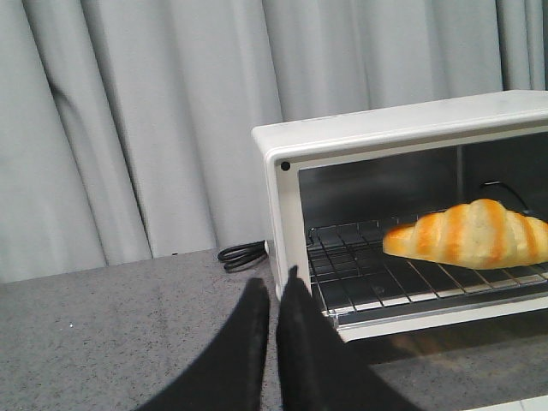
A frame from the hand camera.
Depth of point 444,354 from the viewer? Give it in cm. 37.7 cm.
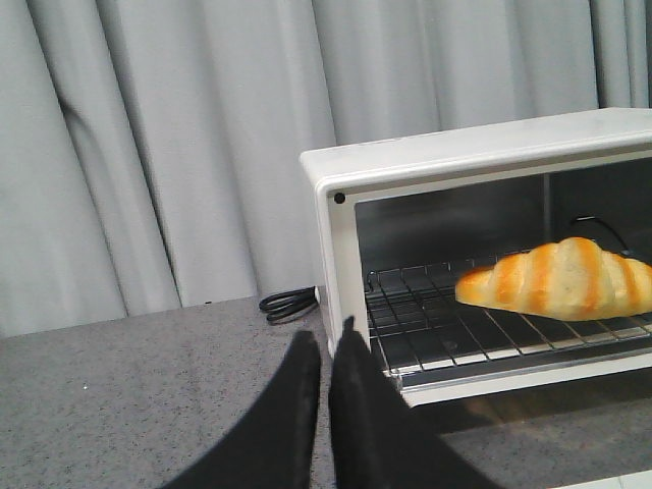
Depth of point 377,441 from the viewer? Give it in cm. 7.0 cm.
